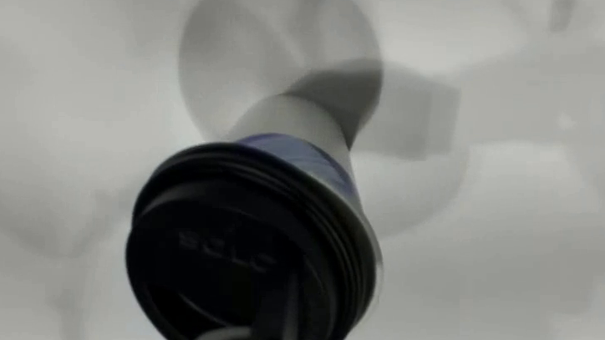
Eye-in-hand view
Tell me how far it is between the spot at (x=389, y=307) and the lid seen at (x=206, y=242). (Unit: mm) A rough figure will do.

~167 mm

Give the depth of the lid seen at (x=206, y=242) relative to the camera. (Unit: mm) A rough figure will do.

I'd estimate 169 mm.

Is the distance from the camera to the spot at (x=413, y=32) smaller than the distance from the camera to the spot at (x=353, y=215)? Yes or no?

no

What distance is there between the spot at (x=526, y=257) and the spot at (x=568, y=123) (mm)? A rough figure will do.

Approximately 71 mm.

Does the camera see the spot at (x=568, y=123) at a greater distance than the spot at (x=389, y=307)? Yes or no?

no

Is the spot at (x=526, y=257) at less than 480 mm from the camera? Yes or no?

yes

If I drew a straight line from the spot at (x=271, y=16) to the spot at (x=353, y=215), how long would it be (mm)? A rough figure will do.

Looks like 108 mm.

Quick one: depth of the spot at (x=271, y=16) (mm)? A rough figure will do.

The depth is 250 mm.

